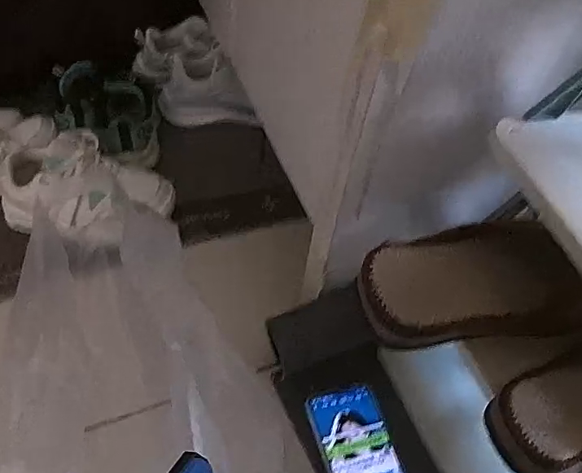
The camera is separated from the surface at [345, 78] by 34.8 cm.
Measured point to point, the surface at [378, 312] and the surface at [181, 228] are 35.1 cm apart.
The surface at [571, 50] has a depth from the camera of 33.1 cm.
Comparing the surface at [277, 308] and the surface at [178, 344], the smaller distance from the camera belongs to the surface at [178, 344].
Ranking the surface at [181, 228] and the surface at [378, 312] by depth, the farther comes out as the surface at [181, 228].
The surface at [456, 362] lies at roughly 53.4 cm from the camera.
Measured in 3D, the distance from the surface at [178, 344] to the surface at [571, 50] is 36.8 cm.
